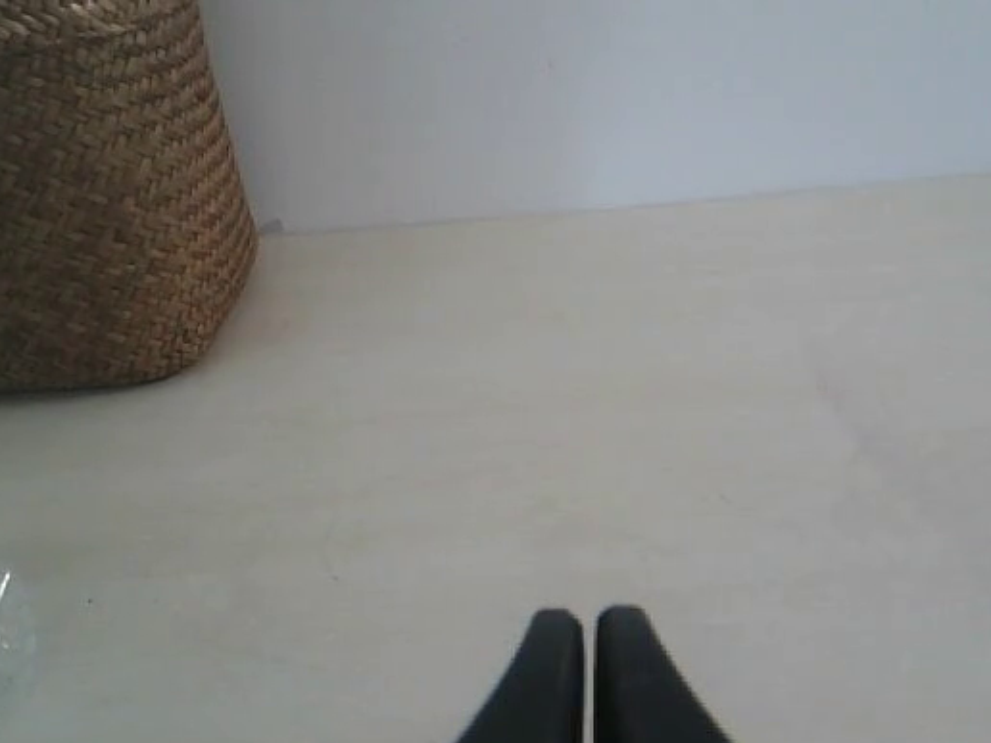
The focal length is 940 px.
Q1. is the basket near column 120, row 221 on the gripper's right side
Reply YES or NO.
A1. NO.

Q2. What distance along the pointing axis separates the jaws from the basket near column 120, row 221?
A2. About 37.5 cm, forward only.

